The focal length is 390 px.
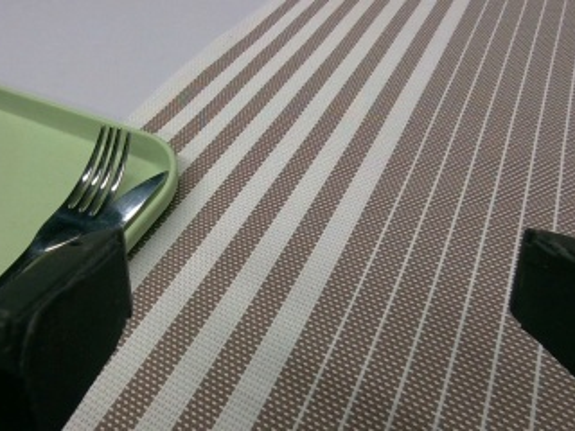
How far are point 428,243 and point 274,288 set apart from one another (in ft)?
0.220

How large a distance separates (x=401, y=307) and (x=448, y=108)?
0.128 metres

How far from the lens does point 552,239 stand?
7.9cm

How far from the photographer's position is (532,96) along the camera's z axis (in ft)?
0.727

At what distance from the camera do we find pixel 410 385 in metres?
0.128

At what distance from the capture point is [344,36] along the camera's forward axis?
10.87 inches

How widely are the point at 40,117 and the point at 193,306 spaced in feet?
0.520

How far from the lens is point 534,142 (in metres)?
0.198

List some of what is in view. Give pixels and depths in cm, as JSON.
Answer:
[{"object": "fork", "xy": [96, 180], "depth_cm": 18.4}]

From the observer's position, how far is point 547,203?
17.2cm

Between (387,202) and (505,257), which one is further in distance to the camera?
(387,202)

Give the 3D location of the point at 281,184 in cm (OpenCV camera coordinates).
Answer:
(-0.3, -1.5, 19.0)

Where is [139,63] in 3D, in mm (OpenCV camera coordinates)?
(-104, -107, 273)

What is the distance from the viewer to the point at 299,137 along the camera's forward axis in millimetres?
211

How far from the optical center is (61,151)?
208 millimetres

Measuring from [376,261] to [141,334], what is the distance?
0.095m

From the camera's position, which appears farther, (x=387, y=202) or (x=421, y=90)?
(x=421, y=90)

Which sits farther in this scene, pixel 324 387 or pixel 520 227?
pixel 520 227
